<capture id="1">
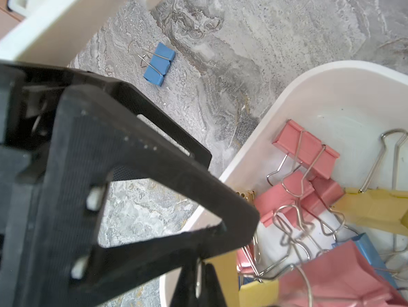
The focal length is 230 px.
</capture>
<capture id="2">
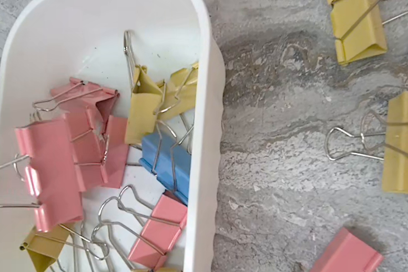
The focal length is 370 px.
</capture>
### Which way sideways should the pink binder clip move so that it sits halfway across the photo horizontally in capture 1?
Left

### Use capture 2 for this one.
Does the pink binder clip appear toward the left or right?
Left

